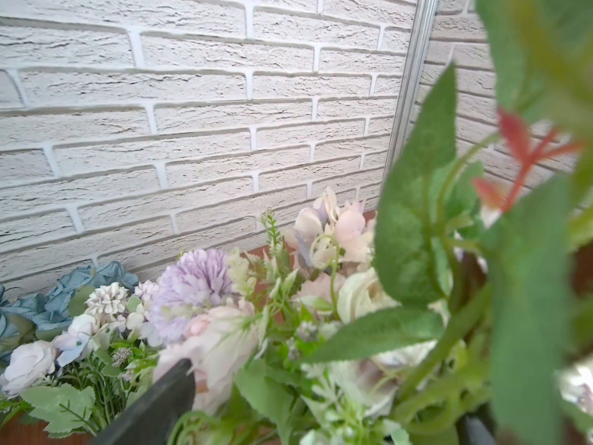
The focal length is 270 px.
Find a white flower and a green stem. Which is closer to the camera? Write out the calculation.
White flower: pixel (32, 359), depth ≈ 27.8 cm
Green stem: pixel (463, 320), depth ≈ 7.2 cm
Comparison: 7.2 < 27.8
Closer: green stem
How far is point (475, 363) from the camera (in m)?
0.067
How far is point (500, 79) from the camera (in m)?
0.066
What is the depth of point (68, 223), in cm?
43.4
